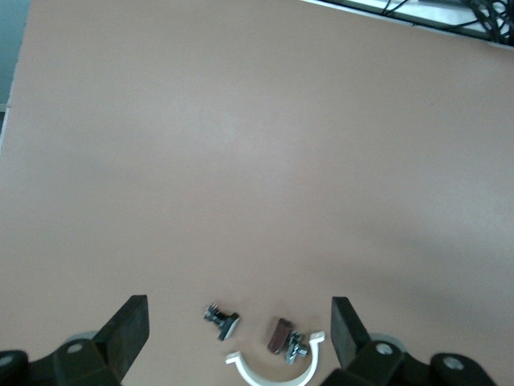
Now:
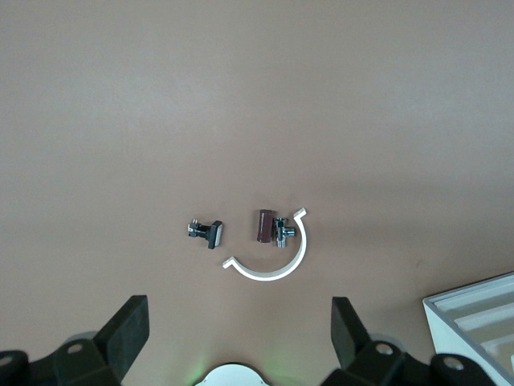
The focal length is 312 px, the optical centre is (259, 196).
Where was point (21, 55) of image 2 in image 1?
[116, 115]
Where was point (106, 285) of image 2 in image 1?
hidden
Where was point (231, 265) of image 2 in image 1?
[234, 363]
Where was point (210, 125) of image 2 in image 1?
[257, 223]
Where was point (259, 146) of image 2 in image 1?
[297, 258]
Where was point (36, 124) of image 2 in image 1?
[108, 173]
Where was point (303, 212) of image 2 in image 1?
[322, 338]
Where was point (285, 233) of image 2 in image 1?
[297, 350]
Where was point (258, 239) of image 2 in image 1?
[269, 345]
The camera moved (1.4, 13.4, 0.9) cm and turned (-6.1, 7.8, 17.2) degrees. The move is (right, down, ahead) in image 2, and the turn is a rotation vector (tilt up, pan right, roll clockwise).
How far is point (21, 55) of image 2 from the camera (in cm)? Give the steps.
Same point in image 1: (116, 115)
Lens distortion: small
Corrected for the turn = (116, 115) rotated by (6.1, -7.8, -17.2) degrees = (31, 129)
Parallax in y = 129 - 55 = 74 px
Pixels from centre = 129 - 196 = -67 px
Depth = (focal length * move down - pixels from centre * move ahead) / parallax = (312 * 13.4 - (-67) * 0.9) / 74 = (4180.8 - (-60.3)) / 74 = 4241.1 / 74 = 57.3 cm
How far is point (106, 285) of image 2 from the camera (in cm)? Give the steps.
Same point in image 1: hidden, so can't triangulate
Depth by eye ≈ 65.4 cm
